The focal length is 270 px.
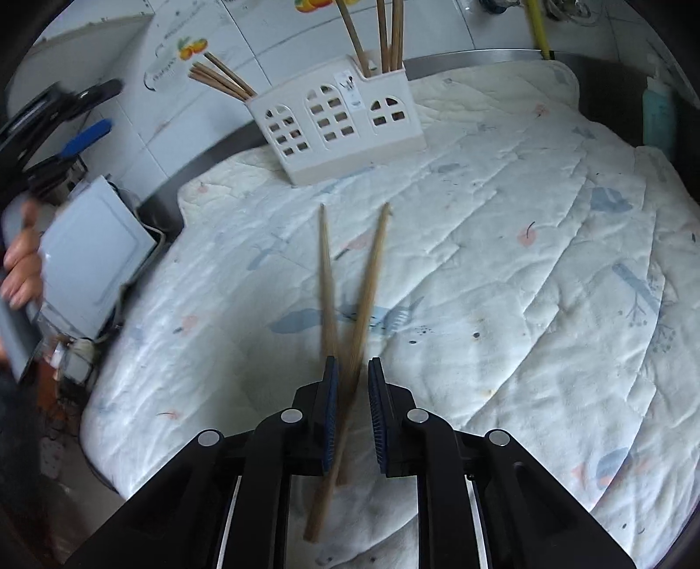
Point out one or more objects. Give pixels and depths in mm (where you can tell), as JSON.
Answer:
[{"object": "holder", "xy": [346, 123], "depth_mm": 261}, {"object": "quilted cloth", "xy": [525, 263], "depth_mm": 131}, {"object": "white board", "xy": [92, 254]}]

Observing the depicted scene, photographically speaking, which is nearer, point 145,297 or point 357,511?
point 357,511

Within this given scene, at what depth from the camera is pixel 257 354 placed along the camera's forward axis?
169 millimetres

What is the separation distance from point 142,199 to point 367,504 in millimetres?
776

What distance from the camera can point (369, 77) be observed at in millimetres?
219

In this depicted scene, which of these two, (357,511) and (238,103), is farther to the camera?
(238,103)

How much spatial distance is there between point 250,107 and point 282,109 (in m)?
0.04

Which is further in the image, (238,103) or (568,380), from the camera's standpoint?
(238,103)

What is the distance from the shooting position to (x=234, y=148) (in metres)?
0.40

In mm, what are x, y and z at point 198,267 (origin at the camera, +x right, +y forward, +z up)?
(-194, 306, 38)

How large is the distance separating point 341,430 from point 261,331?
0.315 ft

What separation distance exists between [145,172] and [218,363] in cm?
59.3

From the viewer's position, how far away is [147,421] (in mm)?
166

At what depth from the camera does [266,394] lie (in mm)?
145

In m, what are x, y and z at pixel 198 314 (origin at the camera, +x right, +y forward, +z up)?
(-0.146, 0.231, -0.016)

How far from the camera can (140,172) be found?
45.3cm

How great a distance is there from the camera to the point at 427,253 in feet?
0.55

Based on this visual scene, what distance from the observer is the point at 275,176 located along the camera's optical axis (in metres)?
0.42
